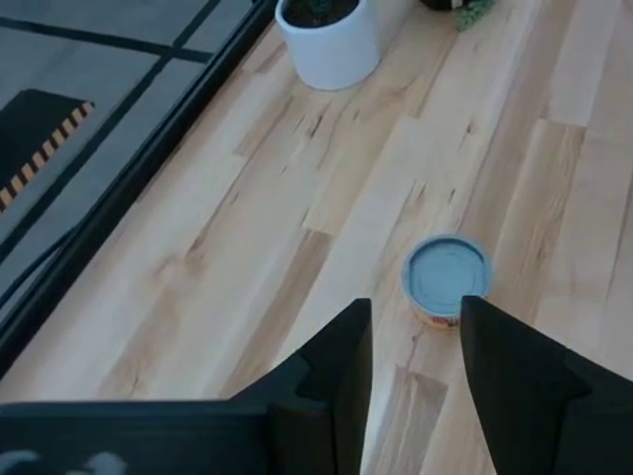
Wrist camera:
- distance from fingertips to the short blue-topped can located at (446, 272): 8.3 inches
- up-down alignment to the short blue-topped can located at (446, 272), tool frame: down by 2.9 inches
